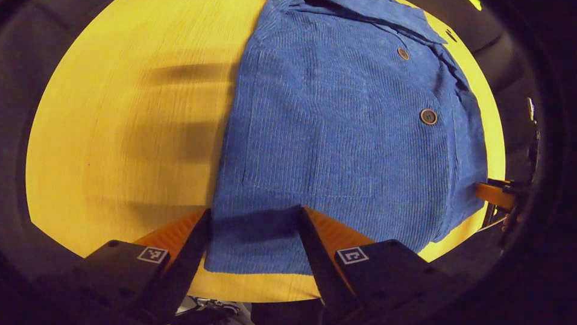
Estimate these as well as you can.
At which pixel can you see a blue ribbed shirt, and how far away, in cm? (344, 123), 16.9cm
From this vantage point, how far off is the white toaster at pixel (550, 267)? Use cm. I don't see the white toaster anywhere in the frame.
